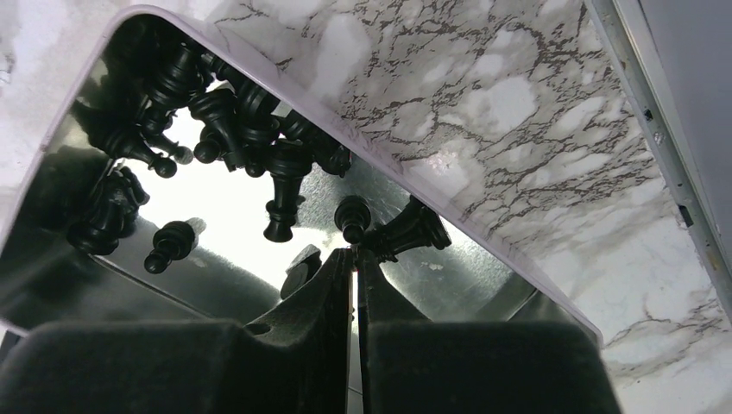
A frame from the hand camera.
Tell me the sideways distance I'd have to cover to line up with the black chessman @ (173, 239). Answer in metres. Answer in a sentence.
For the fingers to line up with the black chessman @ (173, 239), the hand should shift 0.076 m left.

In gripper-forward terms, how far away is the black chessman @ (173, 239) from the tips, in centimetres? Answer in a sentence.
The gripper's remaining advance to be level with the black chessman @ (173, 239) is 0.9 cm.

